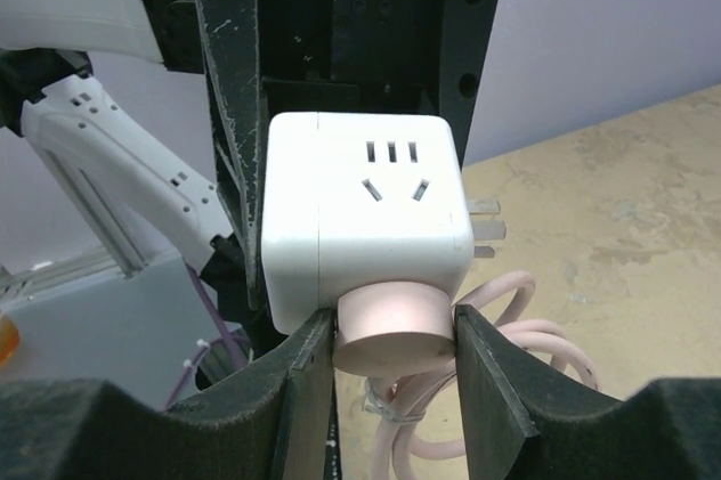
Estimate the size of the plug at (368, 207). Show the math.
True size ~ 7.8 cm
Edge pixels: (363, 374), (371, 114)
Size in the image = sqrt((371 - 363)**2 + (374 - 114)**2) = 260 px
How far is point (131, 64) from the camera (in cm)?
64.4
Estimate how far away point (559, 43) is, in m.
0.71
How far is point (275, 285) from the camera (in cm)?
13.2
